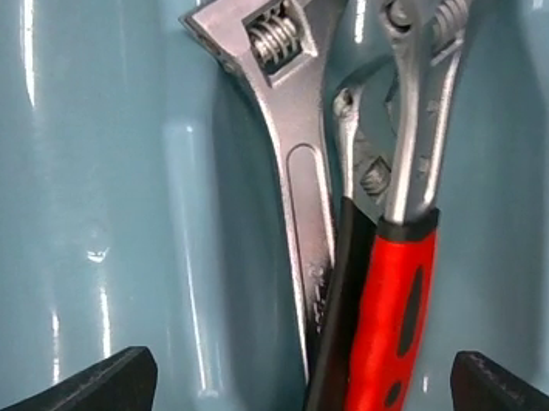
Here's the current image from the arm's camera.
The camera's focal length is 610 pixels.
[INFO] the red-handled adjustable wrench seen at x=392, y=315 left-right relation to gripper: Right
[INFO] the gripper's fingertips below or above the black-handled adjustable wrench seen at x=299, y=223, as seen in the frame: Below
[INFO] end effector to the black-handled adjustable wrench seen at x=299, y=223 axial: 7.9 cm
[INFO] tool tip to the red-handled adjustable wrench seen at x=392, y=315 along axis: 5.5 cm
